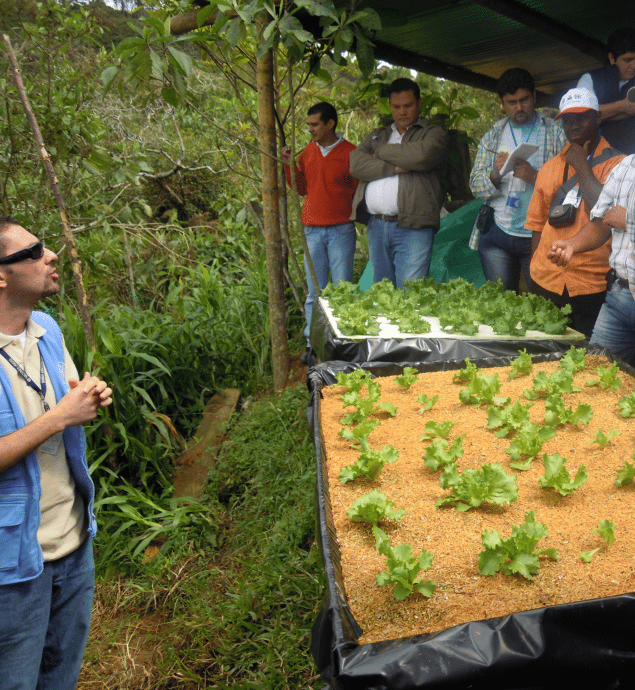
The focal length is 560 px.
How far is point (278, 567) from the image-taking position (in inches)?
112

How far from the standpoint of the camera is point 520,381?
2555 millimetres

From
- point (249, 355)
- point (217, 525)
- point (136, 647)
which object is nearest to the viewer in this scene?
point (136, 647)

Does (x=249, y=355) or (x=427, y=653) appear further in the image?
(x=249, y=355)

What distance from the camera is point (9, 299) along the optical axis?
1779 mm

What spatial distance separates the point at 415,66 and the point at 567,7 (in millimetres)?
1621

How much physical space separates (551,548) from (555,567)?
0.17 feet

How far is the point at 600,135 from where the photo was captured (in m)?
2.85

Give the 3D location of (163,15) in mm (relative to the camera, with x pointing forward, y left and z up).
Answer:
(3670, 1006, 2146)

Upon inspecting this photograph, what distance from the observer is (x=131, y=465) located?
3750mm

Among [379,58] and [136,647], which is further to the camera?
[379,58]

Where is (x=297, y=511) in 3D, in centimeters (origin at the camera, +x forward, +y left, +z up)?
(322, 12, -95)

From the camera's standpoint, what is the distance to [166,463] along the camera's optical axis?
3.87 m

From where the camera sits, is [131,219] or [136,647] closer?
[136,647]

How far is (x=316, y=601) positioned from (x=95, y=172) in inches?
134

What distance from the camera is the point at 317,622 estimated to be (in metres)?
1.48

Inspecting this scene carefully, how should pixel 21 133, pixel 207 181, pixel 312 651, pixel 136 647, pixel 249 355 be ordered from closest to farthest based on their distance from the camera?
pixel 312 651, pixel 136 647, pixel 21 133, pixel 249 355, pixel 207 181

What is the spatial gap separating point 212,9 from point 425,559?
326 centimetres

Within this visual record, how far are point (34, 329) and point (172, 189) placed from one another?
7.54m

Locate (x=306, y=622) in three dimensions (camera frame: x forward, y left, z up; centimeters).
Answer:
(254, 5, -125)

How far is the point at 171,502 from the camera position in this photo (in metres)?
3.52

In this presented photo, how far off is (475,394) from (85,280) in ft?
13.8

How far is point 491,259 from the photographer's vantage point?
3902mm
